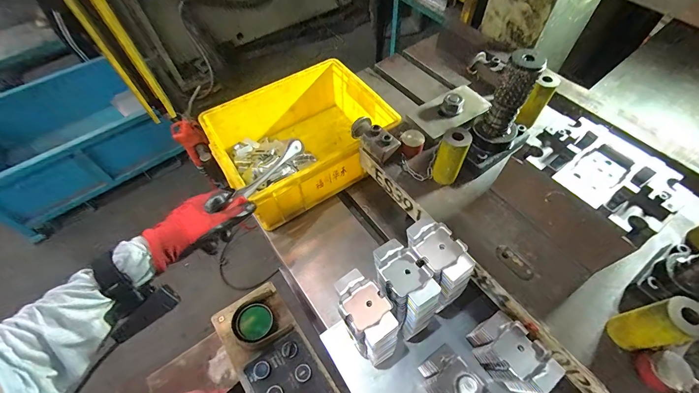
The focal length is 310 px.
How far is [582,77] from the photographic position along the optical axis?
144.0 cm

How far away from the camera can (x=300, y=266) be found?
587mm

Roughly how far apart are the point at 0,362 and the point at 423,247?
46.2cm

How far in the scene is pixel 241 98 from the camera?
2.193 feet

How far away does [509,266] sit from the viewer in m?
0.446

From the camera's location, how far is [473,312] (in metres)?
0.529

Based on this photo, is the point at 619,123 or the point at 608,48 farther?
the point at 608,48

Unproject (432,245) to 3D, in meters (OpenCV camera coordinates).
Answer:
(0.112, 0.065, 0.421)

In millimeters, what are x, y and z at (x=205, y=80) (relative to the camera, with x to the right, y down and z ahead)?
(-1168, -940, 2533)

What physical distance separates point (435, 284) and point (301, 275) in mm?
279

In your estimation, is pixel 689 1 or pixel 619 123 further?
pixel 619 123

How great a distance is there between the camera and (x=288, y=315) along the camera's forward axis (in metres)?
0.675

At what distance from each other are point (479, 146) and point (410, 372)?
0.384 metres

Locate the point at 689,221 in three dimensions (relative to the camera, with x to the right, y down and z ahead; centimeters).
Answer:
(51.7, 3.9, 47.5)

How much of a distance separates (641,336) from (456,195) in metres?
0.275

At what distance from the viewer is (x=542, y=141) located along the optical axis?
0.439 m

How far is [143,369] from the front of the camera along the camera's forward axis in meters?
1.461

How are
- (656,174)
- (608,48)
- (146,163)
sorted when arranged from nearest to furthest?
(656,174), (608,48), (146,163)

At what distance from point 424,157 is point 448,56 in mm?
576

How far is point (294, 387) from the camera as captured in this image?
0.585m

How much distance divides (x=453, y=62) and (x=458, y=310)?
0.757 meters

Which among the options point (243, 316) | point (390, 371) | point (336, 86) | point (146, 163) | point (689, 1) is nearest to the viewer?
point (689, 1)

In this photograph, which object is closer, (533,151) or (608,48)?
(533,151)
